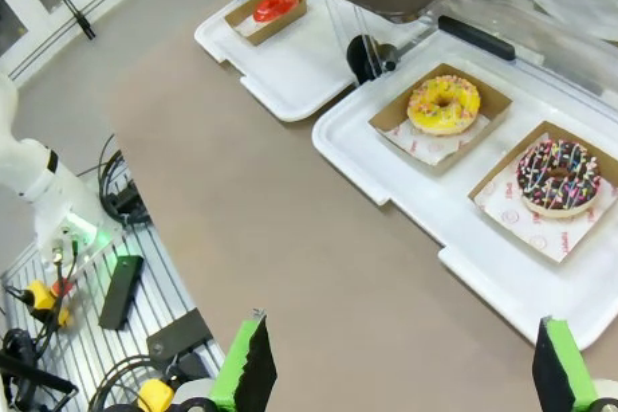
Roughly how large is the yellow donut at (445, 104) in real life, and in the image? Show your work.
True size ≈ 9.0 cm
Opposite edges: (409, 105), (479, 105)
Size in the image = 479 − 409 = 70 px
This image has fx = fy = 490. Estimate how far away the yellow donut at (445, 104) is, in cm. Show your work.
Depth = focal length × true size / size in the image = 490 × 9.0 / 70 = 63.0 cm
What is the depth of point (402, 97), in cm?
64.7
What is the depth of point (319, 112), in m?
0.717
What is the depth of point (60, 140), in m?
2.605
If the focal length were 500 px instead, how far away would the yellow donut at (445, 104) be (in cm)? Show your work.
Depth = focal length × true size / size in the image = 500 × 9.0 / 70 = 64.3 cm
